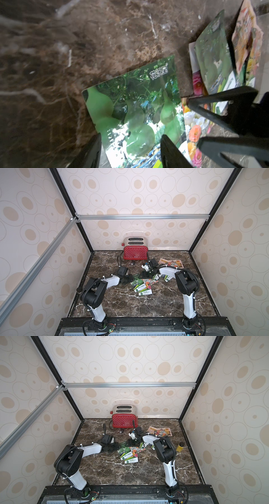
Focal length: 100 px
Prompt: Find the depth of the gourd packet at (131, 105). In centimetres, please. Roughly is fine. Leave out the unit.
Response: 11

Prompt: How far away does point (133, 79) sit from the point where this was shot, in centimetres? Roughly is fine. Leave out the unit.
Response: 11

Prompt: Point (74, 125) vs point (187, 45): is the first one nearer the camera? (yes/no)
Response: yes

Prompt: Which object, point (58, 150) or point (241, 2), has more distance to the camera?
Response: point (241, 2)

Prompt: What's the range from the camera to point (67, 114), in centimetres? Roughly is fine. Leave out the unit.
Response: 8

